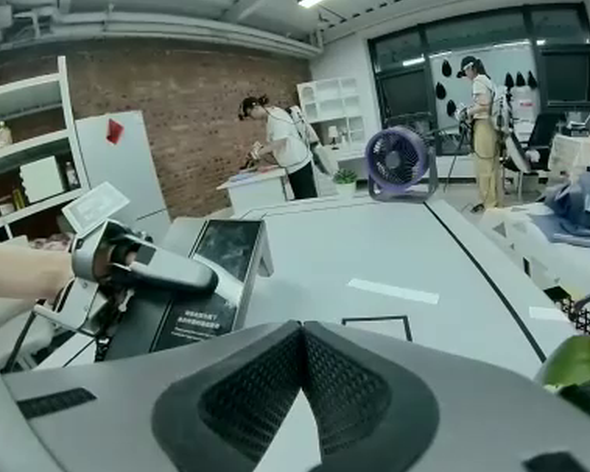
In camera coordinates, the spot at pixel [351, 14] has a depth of 106 in.
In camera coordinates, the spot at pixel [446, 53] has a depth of 100 in.
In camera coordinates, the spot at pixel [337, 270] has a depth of 13 in.
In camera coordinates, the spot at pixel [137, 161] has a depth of 63 in.
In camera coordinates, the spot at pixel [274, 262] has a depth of 16 in.
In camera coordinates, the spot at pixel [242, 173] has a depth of 92 in.
